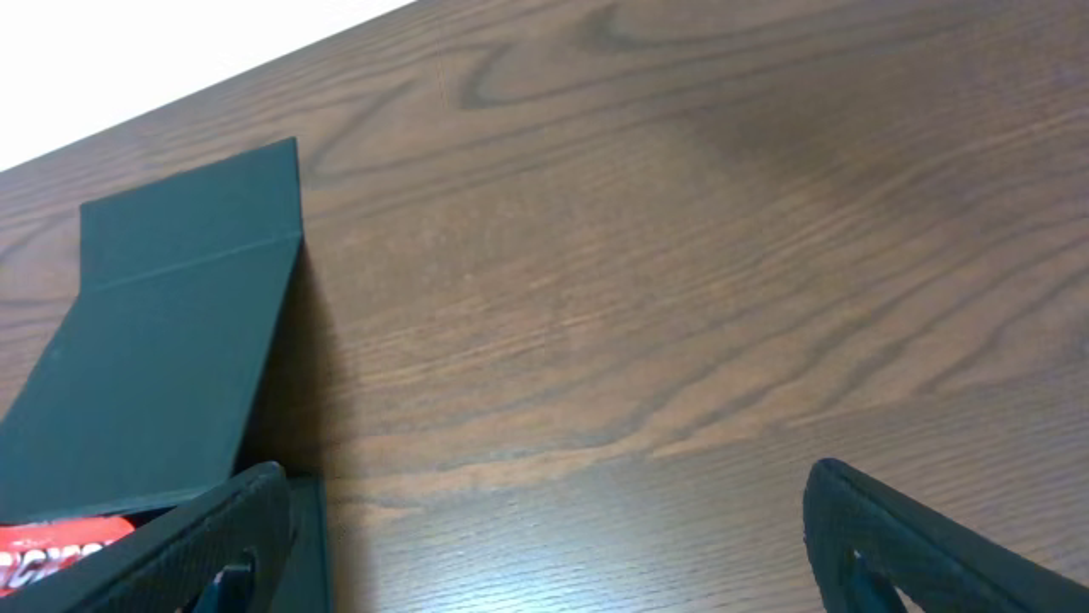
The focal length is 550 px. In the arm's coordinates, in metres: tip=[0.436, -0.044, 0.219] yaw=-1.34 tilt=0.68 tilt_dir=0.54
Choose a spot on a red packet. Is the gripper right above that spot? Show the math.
Red packet: at (43, 547)
Spot straight below the gripper: (637, 449)
Error right in the picture: about -0.326 m
Error up in the picture: about -0.057 m
Picture right, in the arm's axes = (cos(yaw), sin(yaw)) = (cos(-1.34), sin(-1.34)) = (0.229, -0.973)
Picture up, in the arm's axes = (-sin(yaw), cos(yaw)) = (0.973, 0.229)
Move = error right * picture right + error up * picture up = -0.326 * (0.229, -0.973) + (-0.057) * (0.973, 0.229) = (-0.130, 0.304) m
Target = tip + move = (0.436, -0.044) + (-0.130, 0.304) = (0.306, 0.260) m
Length of the move = sqrt((-0.130)^2 + 0.304^2) = 0.331 m
Lined up (within 0.02 m)? 0.331 >= 0.02, so no
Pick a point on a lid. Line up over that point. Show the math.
Lid: at (123, 426)
Spot straight below the gripper: (637, 449)
Error right in the picture: about -0.297 m
Error up in the picture: about 0.010 m
Picture right, in the arm's axes = (cos(yaw), sin(yaw)) = (cos(-1.34), sin(-1.34)) = (0.229, -0.973)
Picture up, in the arm's axes = (-sin(yaw), cos(yaw)) = (0.973, 0.229)
Move = error right * picture right + error up * picture up = -0.297 * (0.229, -0.973) + 0.010 * (0.973, 0.229) = (-0.058, 0.291) m
Target = tip + move = (0.436, -0.044) + (-0.058, 0.291) = (0.378, 0.247) m
Length of the move = sqrt((-0.058)^2 + 0.291^2) = 0.297 m
Already lined up (within 0.02 m)? 0.297 >= 0.02, so no
